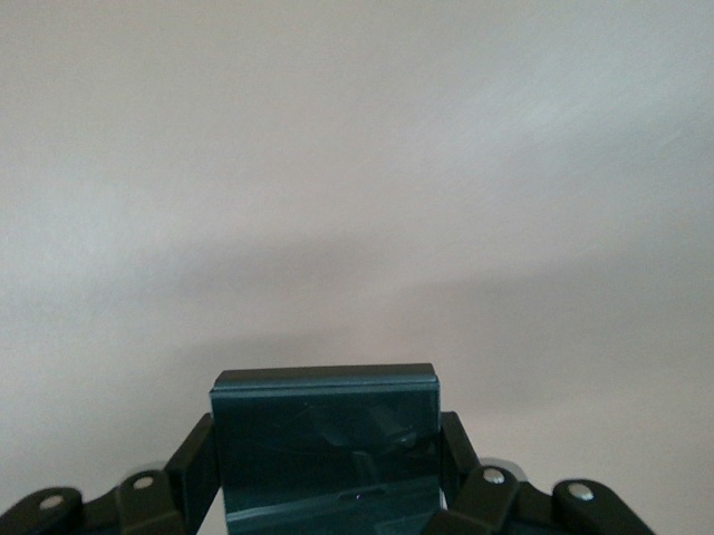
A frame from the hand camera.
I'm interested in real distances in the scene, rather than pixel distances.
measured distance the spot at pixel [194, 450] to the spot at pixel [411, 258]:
16.3 centimetres
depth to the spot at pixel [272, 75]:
24.1 centimetres
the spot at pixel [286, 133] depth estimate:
24.6 centimetres
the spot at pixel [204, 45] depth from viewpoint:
24.0 centimetres
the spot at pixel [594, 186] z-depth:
24.4 centimetres
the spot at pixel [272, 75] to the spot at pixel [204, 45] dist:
4.2 centimetres
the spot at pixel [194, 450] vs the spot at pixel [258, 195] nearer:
the spot at pixel [194, 450]
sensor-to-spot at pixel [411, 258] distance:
25.5 centimetres
